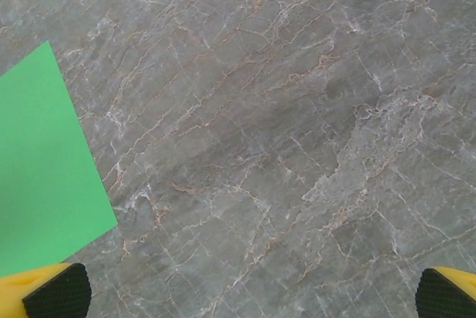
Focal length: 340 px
**Question:** fingertips—the green sheet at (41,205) distance?
**Answer:** 24.0 cm

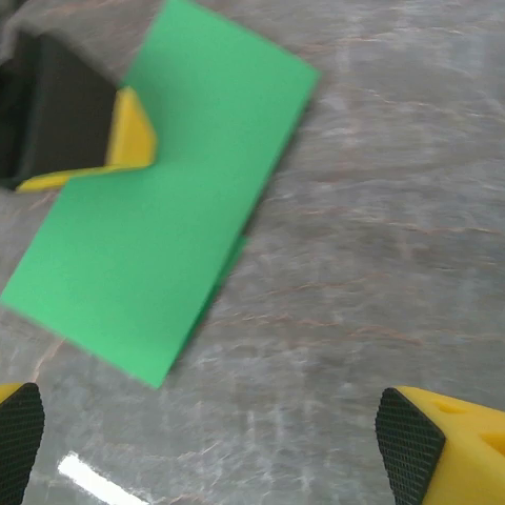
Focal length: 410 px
**Question:** fingertips—the green paper at (123,263) distance?
**Answer:** 12.8 cm

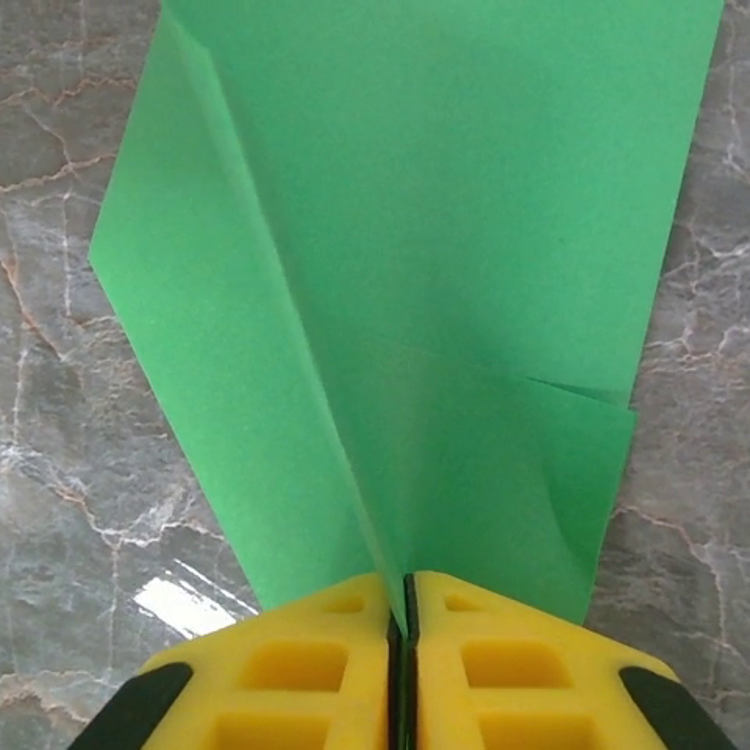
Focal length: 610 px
**Question:** fingertips—the paper at (385,225) distance?
**Answer:** 5.9 cm

